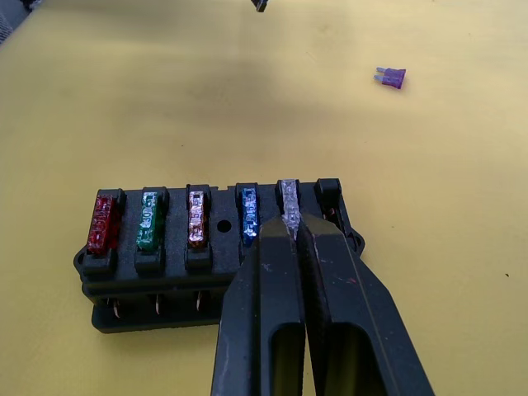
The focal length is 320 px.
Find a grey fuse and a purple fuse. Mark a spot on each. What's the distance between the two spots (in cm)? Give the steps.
Grey fuse: pixel (289, 200), depth ≈ 11.7 cm
Purple fuse: pixel (389, 78), depth ≈ 21.8 cm
Offset across the image ≈ 11.2 cm
Depth offset = 21.8 - 11.7 = 10.1 cm
Straight-line distance = sqrt(offset across the image^2 + depth offset^2) = sqrt(11.2^2 + 10.1^2) = 15.1 cm
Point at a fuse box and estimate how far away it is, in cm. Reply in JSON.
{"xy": [166, 273], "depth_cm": 11.2}
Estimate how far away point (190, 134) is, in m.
0.183
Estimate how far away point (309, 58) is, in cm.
23.4
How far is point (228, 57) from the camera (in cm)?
22.6
